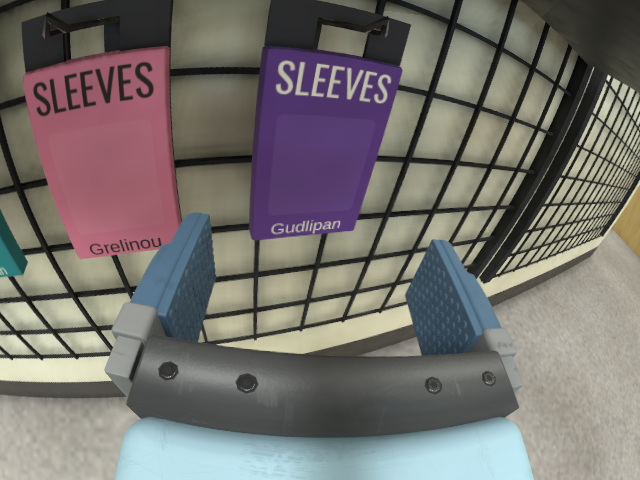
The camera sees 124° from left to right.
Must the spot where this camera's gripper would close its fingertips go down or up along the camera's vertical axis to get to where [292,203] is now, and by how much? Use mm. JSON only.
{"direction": "up", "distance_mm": 35}

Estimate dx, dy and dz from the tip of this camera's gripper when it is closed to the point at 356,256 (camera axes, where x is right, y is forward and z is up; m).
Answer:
(0.056, 0.318, -0.016)

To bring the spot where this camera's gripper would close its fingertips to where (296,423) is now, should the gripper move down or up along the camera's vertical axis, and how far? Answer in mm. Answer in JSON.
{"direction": "down", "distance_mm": 28}

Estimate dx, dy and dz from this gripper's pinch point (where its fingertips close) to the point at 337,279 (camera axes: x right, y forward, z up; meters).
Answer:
(0.029, 0.343, -0.055)

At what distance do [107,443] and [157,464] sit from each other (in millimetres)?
743

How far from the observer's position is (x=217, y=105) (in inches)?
9.06

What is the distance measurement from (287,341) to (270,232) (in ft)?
1.339

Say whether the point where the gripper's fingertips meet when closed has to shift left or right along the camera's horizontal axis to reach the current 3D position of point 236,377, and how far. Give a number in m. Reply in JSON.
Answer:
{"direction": "left", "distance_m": 0.018}

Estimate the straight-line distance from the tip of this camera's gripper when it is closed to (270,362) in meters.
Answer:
0.073

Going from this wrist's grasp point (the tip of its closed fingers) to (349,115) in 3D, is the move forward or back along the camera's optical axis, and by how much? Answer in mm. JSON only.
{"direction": "forward", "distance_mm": 44}

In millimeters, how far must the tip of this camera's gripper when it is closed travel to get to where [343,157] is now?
94

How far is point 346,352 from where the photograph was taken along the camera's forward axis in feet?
2.343

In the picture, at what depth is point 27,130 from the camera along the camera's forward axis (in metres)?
0.161

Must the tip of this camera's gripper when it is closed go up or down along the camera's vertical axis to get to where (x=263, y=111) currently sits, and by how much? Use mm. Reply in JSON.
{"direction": "up", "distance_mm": 82}

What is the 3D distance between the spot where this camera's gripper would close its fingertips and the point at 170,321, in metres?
0.071

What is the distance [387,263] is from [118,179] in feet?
1.396

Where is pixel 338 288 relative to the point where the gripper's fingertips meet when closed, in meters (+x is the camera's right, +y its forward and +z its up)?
(0.031, 0.363, -0.073)

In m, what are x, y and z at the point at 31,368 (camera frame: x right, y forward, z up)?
(-0.605, 0.365, -0.269)

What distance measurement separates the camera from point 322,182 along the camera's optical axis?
0.674 ft

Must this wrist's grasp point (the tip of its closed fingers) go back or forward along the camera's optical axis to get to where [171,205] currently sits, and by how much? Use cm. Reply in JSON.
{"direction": "forward", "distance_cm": 4.6}
